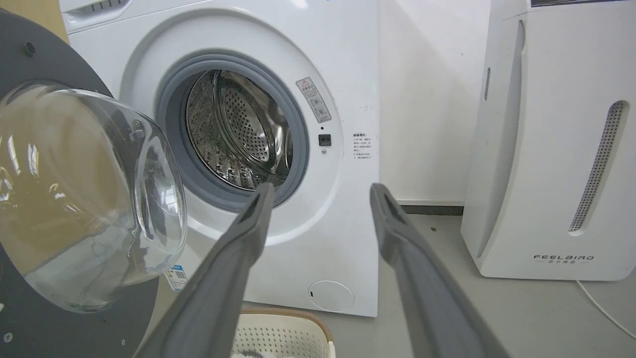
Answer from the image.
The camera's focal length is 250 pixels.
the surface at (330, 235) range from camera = 52 centimetres
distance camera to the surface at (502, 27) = 51 centimetres
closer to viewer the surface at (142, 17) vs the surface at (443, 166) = the surface at (142, 17)
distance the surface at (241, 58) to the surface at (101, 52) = 30 centimetres
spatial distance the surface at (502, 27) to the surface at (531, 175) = 33 centimetres
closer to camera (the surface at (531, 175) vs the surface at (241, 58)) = the surface at (241, 58)
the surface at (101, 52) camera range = 46 centimetres
